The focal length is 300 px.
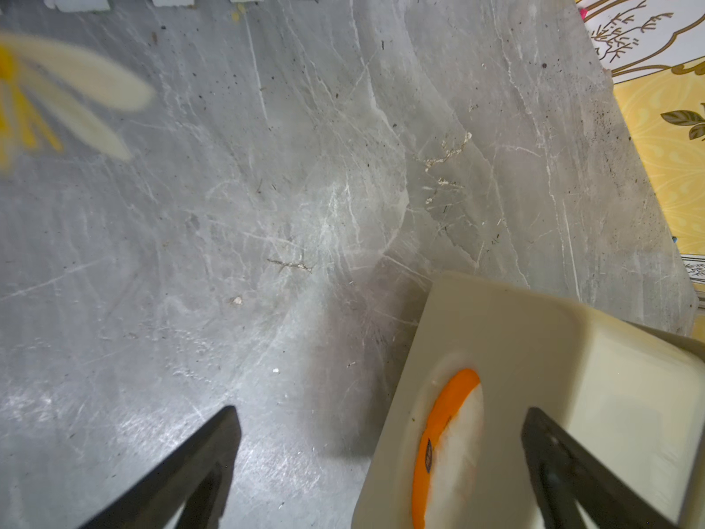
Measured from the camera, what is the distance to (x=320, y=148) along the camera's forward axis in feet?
0.639

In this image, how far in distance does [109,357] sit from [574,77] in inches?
18.58

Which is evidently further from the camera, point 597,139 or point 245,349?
point 597,139

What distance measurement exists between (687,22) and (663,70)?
5.4 cm

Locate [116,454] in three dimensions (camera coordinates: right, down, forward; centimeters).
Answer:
(-12.1, 9.2, 16.6)

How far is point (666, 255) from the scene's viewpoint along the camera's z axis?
481mm

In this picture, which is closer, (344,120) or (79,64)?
(79,64)

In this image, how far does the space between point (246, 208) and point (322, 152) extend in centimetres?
6.0

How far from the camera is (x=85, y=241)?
152mm

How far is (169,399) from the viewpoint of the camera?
174 mm

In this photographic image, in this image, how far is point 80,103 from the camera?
0.475 ft

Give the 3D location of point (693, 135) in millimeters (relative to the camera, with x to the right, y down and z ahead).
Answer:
(481, -169, 370)

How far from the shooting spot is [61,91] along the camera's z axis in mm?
142

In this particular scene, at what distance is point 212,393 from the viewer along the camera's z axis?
18.3 cm

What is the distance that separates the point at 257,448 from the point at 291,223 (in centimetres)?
13.7

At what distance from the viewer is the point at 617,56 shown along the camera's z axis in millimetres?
343

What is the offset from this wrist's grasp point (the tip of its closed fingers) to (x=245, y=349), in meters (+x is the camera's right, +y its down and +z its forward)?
(-0.073, 0.001, 0.092)

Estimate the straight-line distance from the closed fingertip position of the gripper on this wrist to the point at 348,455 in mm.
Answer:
159

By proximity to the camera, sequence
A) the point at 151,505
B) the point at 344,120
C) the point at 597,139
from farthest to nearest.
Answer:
the point at 597,139 > the point at 344,120 > the point at 151,505

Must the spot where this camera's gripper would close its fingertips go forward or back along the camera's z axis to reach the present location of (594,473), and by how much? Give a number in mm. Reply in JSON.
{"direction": "back", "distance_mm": 35}

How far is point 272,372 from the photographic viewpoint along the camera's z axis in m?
0.196

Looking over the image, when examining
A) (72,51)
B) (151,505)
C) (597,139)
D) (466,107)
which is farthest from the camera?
(597,139)

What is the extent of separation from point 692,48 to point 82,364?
0.608 metres

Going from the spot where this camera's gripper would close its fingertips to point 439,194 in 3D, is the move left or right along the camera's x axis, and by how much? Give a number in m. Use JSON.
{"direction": "right", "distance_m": 0.065}

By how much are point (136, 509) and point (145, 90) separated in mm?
167

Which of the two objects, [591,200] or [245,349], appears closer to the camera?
[245,349]

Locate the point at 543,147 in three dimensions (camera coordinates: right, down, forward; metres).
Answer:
(0.206, -0.117, 0.297)
